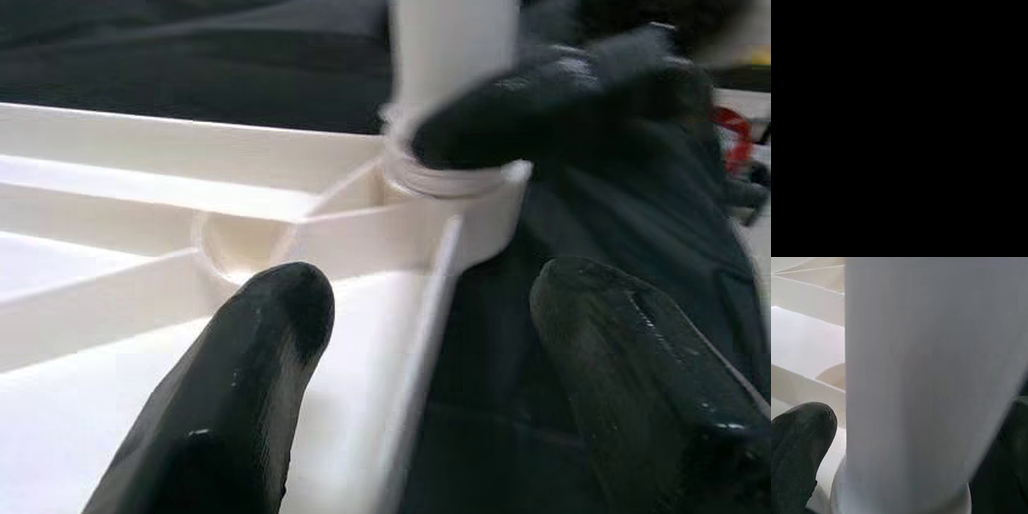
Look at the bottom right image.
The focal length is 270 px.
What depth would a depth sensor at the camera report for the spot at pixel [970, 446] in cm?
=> around 7.5 cm
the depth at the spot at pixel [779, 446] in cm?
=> around 6.4 cm
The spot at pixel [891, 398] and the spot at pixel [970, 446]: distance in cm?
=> around 2.9 cm
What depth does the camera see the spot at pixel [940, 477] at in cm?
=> around 7.4 cm
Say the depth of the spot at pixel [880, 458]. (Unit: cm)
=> around 7.2 cm
